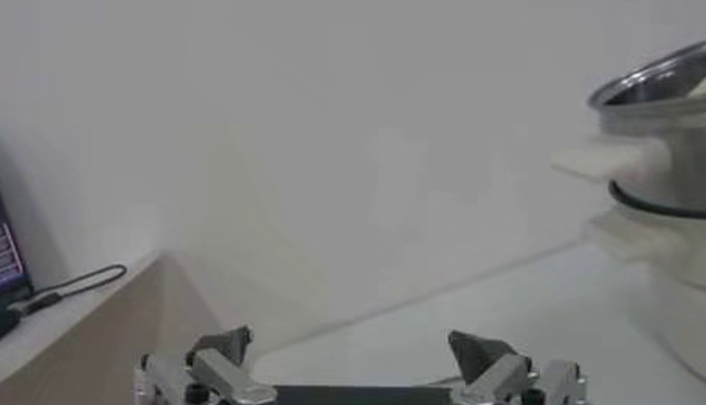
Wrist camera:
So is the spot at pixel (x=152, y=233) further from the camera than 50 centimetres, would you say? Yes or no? Yes.
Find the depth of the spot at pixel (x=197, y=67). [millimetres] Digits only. 669
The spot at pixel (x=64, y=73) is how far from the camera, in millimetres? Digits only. 681
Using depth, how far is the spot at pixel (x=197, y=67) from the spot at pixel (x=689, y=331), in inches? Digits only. 23.7
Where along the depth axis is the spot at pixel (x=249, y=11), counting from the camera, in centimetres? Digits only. 65.1
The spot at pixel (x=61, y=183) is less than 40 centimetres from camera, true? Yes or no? No.
